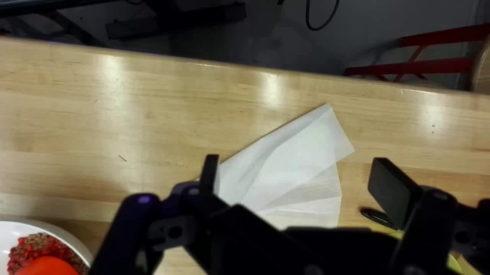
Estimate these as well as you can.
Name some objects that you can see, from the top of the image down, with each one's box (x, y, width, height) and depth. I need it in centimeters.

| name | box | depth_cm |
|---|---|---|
| red metal stool | [344, 24, 146, 58] | 78.4 |
| white paper napkin | [215, 105, 139, 120] | 34.8 |
| white bowl | [0, 220, 92, 55] | 30.3 |

